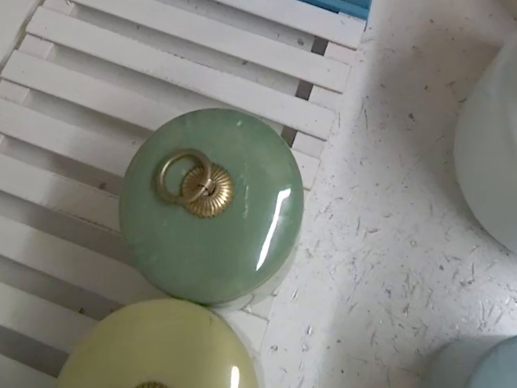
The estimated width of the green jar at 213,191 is 0.07 metres.
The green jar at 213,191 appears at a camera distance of 0.22 metres.
